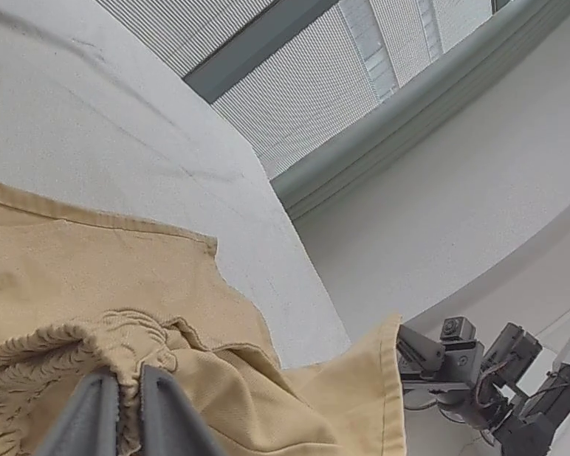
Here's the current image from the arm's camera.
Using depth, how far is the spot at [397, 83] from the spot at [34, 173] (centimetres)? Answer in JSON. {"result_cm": 191.8}
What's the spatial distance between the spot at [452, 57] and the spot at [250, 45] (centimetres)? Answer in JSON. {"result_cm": 104.2}
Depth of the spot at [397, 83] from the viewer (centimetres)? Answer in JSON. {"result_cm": 190.7}
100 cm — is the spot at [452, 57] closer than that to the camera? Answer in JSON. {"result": false}
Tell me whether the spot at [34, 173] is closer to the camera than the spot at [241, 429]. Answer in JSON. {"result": false}
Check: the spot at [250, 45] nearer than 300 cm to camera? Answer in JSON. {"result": true}
